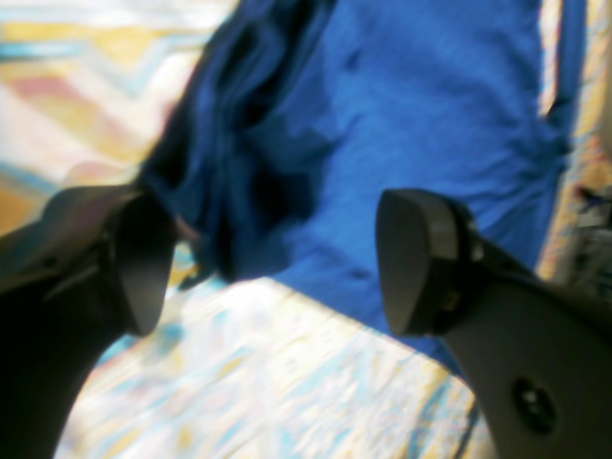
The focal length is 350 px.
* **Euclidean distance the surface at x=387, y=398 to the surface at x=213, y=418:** 17.2 cm.
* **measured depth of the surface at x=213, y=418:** 14.4 cm.
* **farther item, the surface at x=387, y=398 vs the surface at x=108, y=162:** The surface at x=387, y=398.
